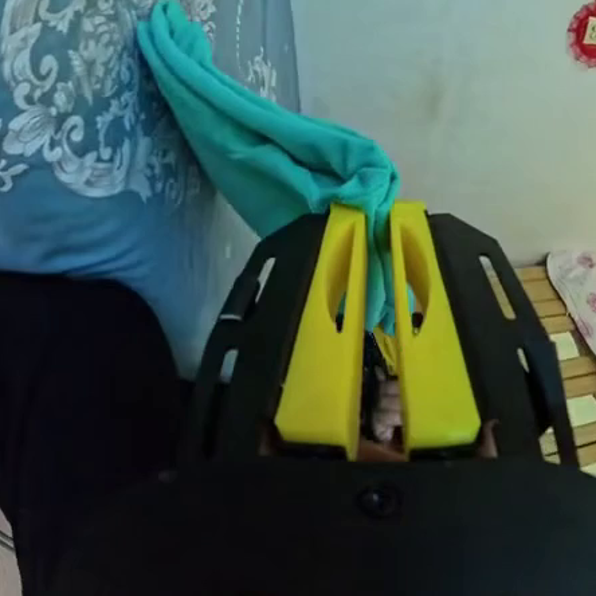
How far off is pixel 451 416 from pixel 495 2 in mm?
1566

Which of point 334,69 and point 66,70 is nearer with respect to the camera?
point 66,70

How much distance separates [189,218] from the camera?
548 millimetres

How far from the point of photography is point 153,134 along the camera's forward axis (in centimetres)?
42.1

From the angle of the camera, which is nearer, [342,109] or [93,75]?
[93,75]

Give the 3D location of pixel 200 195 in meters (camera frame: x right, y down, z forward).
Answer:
(-0.157, -0.155, 0.576)

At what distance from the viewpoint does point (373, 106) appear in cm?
147.6

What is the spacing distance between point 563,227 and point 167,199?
8.316ft

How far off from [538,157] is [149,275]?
196.0 cm

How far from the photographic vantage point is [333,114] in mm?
1532

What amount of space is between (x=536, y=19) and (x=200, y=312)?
1.55 m

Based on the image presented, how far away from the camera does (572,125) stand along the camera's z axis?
1375 millimetres

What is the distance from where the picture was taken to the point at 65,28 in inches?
9.35

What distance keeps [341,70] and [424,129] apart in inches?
19.61

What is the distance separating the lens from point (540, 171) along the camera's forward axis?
1678mm

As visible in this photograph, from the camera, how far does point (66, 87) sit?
0.26 m

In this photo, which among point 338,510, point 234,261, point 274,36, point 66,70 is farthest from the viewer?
point 274,36

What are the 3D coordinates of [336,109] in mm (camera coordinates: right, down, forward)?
(148, -820, 1505)

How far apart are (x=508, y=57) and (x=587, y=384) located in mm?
2051

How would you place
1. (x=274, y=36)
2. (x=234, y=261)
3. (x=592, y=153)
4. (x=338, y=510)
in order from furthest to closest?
(x=592, y=153) → (x=274, y=36) → (x=234, y=261) → (x=338, y=510)

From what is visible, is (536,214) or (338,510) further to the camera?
(536,214)

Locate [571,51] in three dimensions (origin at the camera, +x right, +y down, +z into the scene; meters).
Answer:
(1.126, -1.000, 1.052)

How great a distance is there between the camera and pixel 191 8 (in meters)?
0.46
